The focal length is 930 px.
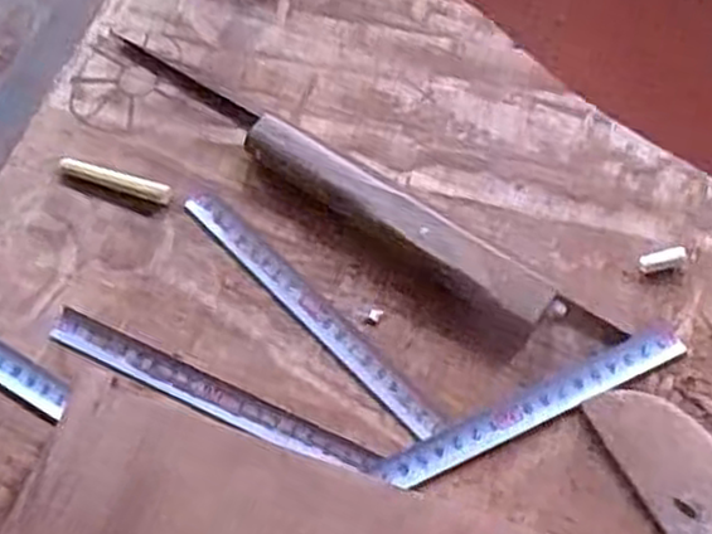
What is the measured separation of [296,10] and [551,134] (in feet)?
0.580

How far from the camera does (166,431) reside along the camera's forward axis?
1.427 ft

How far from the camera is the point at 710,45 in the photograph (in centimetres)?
28.6

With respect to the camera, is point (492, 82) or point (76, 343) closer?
point (76, 343)

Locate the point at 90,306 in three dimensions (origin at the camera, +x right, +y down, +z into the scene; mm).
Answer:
(-140, 21, 498)

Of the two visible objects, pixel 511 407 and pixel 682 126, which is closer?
pixel 682 126

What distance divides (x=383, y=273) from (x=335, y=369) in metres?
0.060

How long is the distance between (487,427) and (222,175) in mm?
204

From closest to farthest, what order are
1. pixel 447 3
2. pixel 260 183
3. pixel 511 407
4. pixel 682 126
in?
1. pixel 682 126
2. pixel 511 407
3. pixel 260 183
4. pixel 447 3

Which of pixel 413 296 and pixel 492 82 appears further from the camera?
pixel 492 82

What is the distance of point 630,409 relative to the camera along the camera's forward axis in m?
0.463

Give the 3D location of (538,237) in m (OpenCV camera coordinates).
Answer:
(0.101, -0.016, 0.511)

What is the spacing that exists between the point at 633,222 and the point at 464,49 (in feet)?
0.492

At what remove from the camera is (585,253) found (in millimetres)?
506

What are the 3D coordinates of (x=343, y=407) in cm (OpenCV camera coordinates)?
(-0.6, 7.1, 47.2)

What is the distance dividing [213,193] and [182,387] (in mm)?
112

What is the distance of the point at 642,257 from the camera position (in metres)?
0.500

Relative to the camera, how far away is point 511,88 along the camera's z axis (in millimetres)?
556

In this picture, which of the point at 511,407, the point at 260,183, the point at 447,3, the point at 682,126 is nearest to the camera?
the point at 682,126

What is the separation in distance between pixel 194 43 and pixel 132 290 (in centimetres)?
16.5

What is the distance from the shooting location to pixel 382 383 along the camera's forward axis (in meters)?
0.477

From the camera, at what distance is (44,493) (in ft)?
1.397

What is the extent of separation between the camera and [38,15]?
157.6 cm
